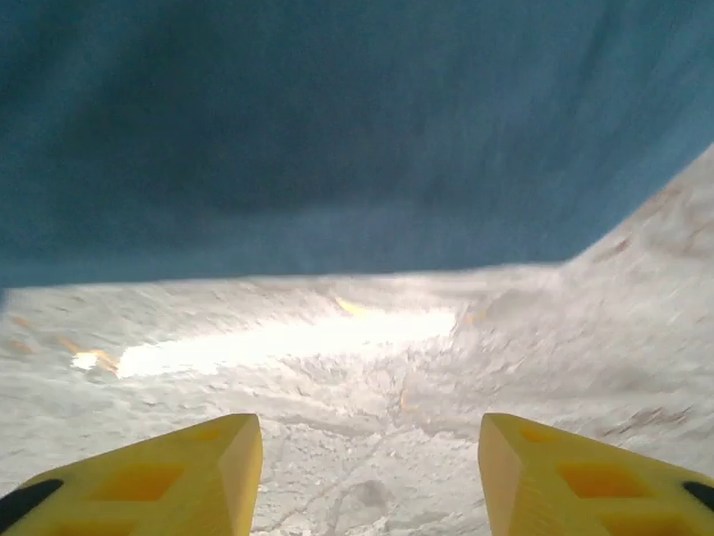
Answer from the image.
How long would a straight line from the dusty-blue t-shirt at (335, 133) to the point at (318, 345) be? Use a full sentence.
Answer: Taking depth into account, the dusty-blue t-shirt at (335, 133) and the point at (318, 345) are 8.6 cm apart.
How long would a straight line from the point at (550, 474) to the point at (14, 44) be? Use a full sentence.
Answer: Taking depth into account, the point at (550, 474) and the point at (14, 44) are 17.1 cm apart.
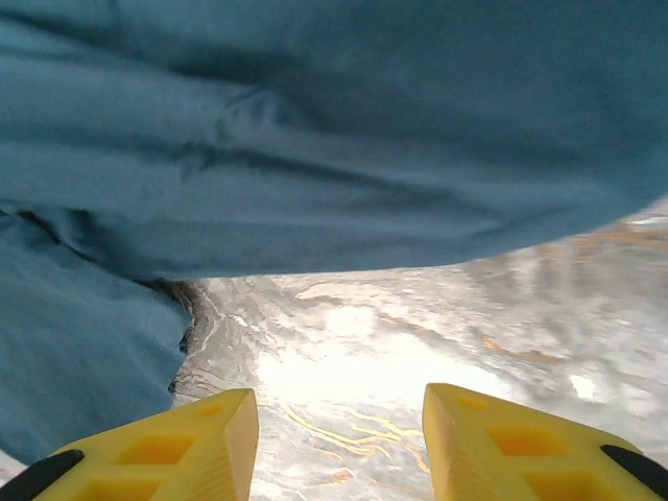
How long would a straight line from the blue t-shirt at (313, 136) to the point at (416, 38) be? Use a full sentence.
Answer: Taking depth into account, the blue t-shirt at (313, 136) and the point at (416, 38) are 5.5 cm apart.
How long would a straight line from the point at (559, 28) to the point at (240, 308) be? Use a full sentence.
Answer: Taking depth into account, the point at (559, 28) and the point at (240, 308) are 17.5 cm apart.
